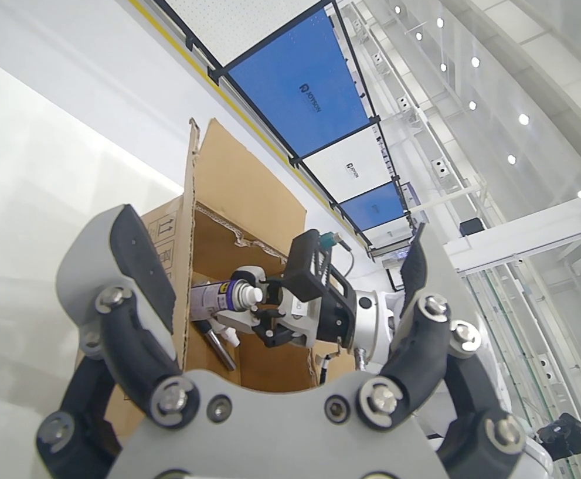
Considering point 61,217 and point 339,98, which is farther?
point 339,98

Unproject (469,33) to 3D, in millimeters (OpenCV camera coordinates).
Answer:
(4477, -5109, 6362)

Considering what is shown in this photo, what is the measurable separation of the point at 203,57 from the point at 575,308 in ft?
32.260

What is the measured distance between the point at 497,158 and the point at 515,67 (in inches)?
85.09

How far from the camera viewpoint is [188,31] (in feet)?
6.190

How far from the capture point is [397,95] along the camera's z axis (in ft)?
22.681

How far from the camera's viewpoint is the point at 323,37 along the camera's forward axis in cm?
207.2

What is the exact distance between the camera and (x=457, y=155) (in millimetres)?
7321

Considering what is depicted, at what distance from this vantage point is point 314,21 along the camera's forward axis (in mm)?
1955

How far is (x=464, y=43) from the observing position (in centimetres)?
660.2

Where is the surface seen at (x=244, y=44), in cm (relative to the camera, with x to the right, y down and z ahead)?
(-36.1, -154.2, 204.3)

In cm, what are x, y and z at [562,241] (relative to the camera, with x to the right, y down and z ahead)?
(558.7, 6.5, 561.8)

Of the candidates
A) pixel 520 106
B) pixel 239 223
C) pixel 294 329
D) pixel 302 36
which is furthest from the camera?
pixel 520 106

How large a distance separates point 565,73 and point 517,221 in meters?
3.201

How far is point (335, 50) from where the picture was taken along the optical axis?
2.187 metres

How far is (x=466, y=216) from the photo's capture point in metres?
7.038

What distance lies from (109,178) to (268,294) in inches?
12.09

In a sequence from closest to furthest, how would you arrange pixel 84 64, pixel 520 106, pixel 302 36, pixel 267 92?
pixel 84 64 → pixel 302 36 → pixel 267 92 → pixel 520 106

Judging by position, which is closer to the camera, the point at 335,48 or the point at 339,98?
the point at 335,48

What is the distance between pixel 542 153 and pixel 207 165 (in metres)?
8.473

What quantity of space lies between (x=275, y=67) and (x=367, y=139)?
4.676 ft

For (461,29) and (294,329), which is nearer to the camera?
(294,329)

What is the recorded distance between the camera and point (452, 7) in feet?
21.969
